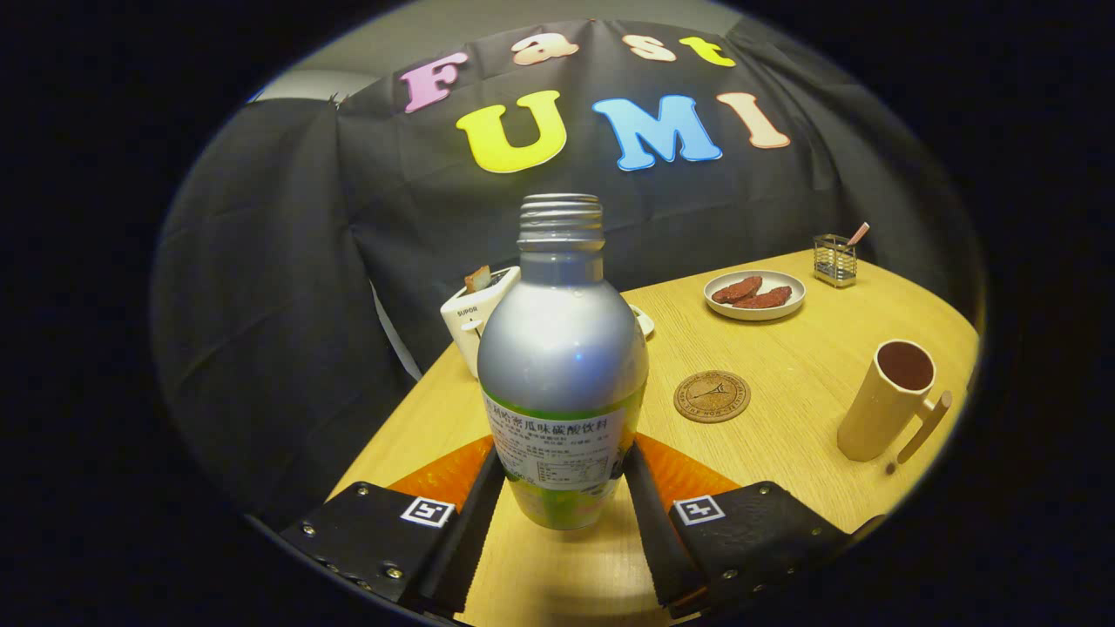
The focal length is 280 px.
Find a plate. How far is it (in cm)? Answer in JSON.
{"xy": [754, 294], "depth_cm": 49.0}
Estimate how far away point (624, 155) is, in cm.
63.8
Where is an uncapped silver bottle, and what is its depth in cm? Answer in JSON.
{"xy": [562, 365], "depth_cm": 7.9}
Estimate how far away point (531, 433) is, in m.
0.086
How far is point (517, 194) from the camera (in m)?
0.693
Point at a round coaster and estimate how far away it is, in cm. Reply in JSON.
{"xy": [712, 395], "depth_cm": 28.8}
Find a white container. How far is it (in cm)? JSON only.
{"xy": [474, 314], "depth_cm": 42.9}
